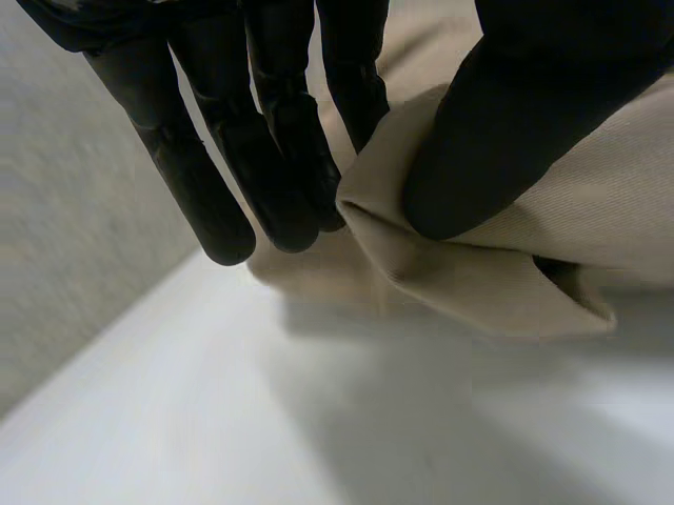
[request] Compute the norm of the vector from the spot at (211,294) to the spot at (81,124).
A. 28.3 centimeters B. 41.7 centimeters
[reply] A
[request] Compute the norm of the vector from the spot at (182,344) to the spot at (62,403).
A. 9.5 centimeters B. 33.6 centimeters C. 63.0 centimeters D. 17.9 centimeters
[reply] D
[request] Compute the norm of the vector from the spot at (130,133) to the spot at (151,274).
A. 36.2 centimeters B. 10.3 centimeters C. 19.3 centimeters
[reply] C
[request] Give me the depth of the spot at (130,133).
A. 54.0 centimeters B. 100.3 centimeters
[reply] A
